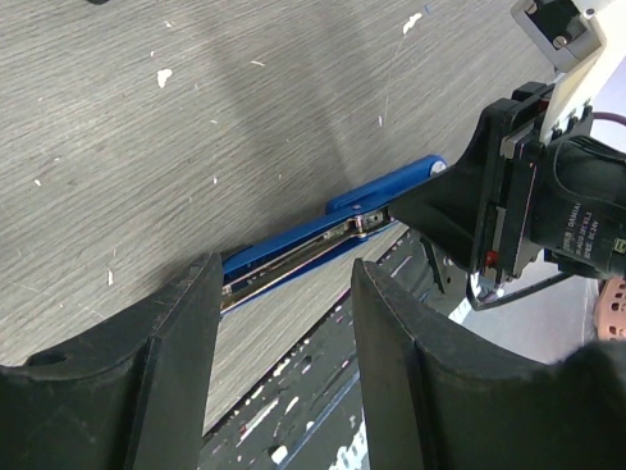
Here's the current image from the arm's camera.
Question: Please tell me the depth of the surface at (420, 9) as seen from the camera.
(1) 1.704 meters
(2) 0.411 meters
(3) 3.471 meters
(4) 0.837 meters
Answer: 2

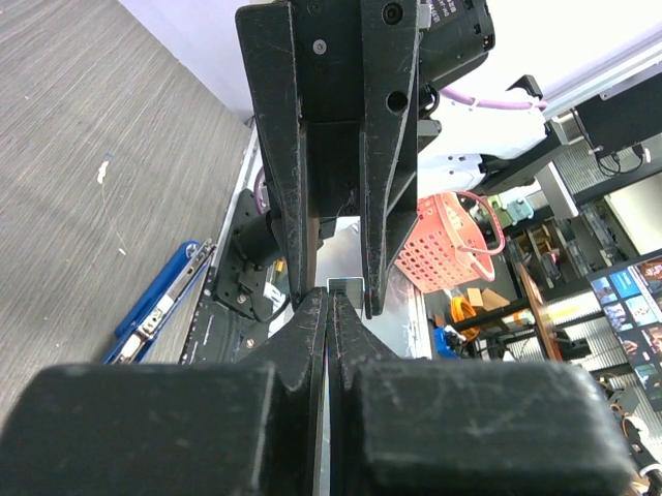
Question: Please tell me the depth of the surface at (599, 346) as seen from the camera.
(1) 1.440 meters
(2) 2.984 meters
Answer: 2

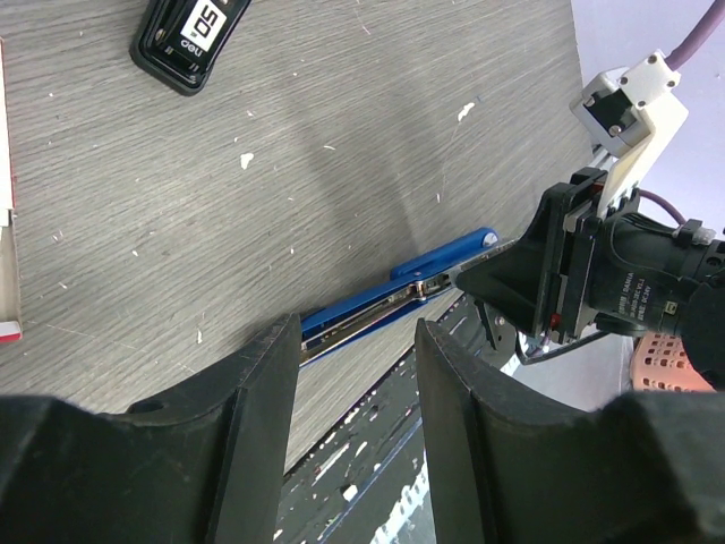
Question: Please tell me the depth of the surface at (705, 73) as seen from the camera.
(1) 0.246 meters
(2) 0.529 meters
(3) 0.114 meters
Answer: 2

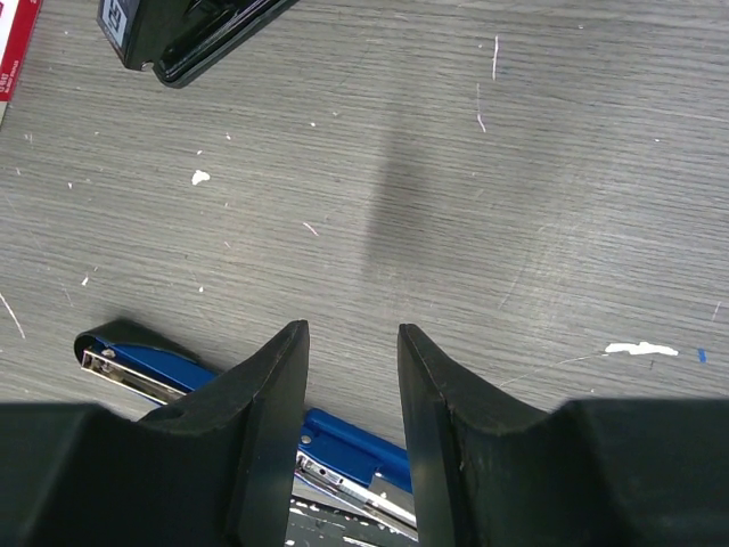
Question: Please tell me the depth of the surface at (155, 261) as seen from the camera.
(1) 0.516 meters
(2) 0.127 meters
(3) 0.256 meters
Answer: 3

